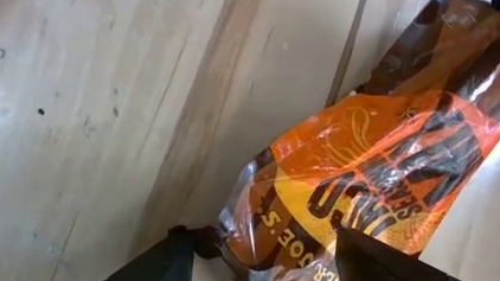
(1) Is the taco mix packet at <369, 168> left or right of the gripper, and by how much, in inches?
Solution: That's 0.9 inches to the right.
